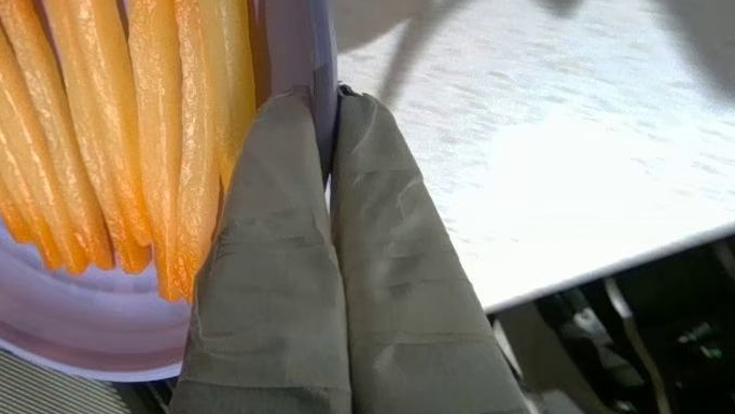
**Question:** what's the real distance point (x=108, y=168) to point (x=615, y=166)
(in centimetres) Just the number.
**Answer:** 16.3

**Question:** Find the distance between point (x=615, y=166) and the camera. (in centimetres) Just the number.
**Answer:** 23.9

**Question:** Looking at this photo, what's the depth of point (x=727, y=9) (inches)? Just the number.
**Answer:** 8.0

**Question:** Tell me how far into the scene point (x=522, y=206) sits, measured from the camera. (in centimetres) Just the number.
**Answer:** 26.3

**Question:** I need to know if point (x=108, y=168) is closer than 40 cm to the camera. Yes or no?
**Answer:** Yes.

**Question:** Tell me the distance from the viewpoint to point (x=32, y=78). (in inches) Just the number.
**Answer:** 6.0

